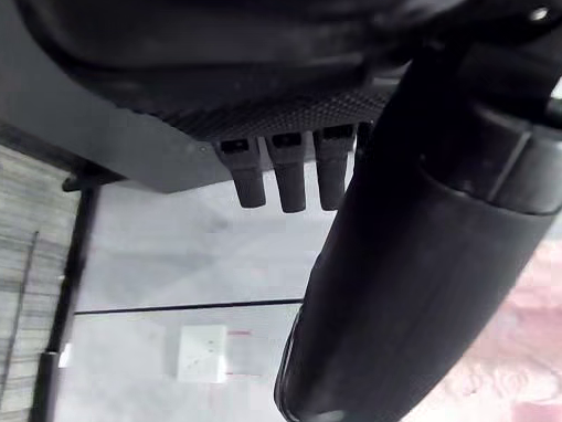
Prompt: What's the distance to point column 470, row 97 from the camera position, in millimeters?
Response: About 39 millimeters

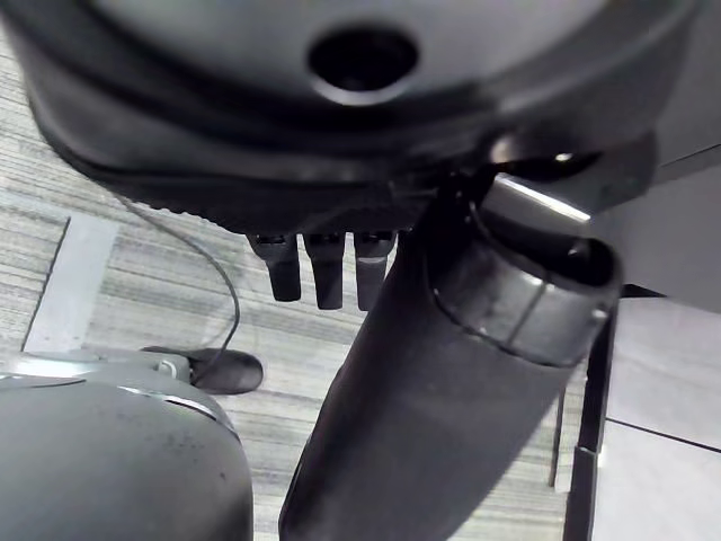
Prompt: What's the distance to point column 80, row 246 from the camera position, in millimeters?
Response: About 517 millimeters

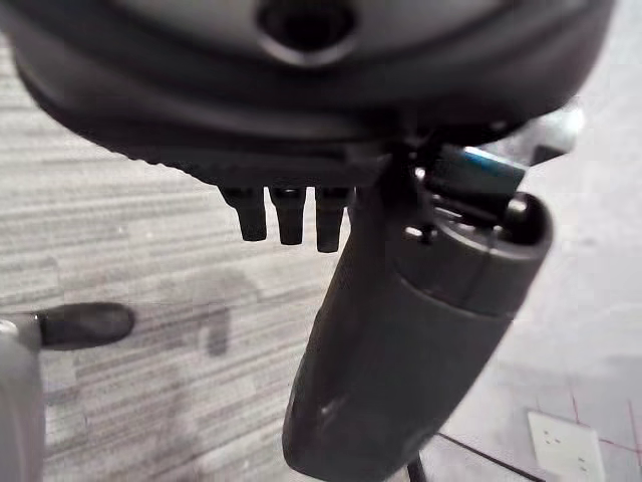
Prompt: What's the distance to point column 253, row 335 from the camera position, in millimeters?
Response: About 648 millimeters

